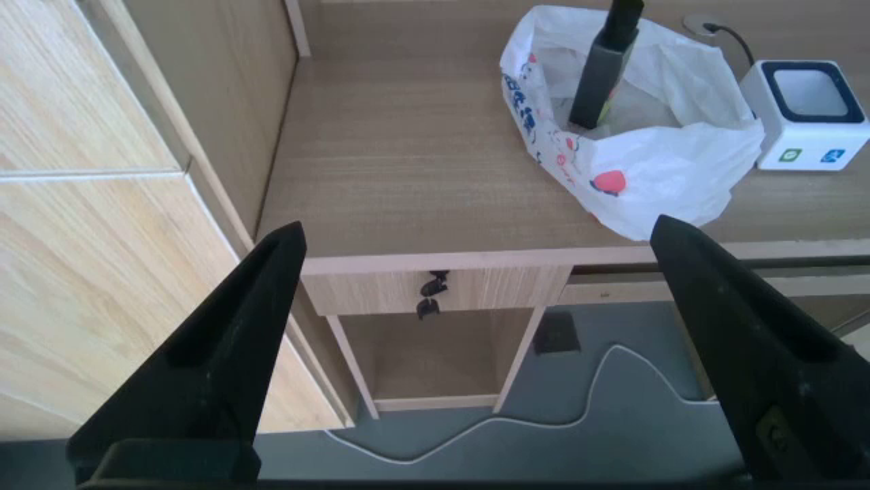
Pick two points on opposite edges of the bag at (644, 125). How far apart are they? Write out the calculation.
Real span: about 28.4 cm
Opposite edges: (510, 39), (735, 184)
Apparent span = sqrt((735 - 510)^2 + (184 - 39)^2) = 268 px
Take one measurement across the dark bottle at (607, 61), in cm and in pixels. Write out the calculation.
Real span: about 3.7 cm
Opposite edges: (589, 55), (623, 67)
Apparent span = sqrt((623 - 589)^2 + (67 - 55)^2) = 36 px
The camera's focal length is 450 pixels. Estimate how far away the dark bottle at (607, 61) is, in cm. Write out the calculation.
Depth = focal length * real span / apparent span = 450 * 3.7 / 36 = 46.2 cm
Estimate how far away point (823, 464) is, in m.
0.072
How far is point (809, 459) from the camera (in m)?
0.074
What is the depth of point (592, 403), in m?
1.048
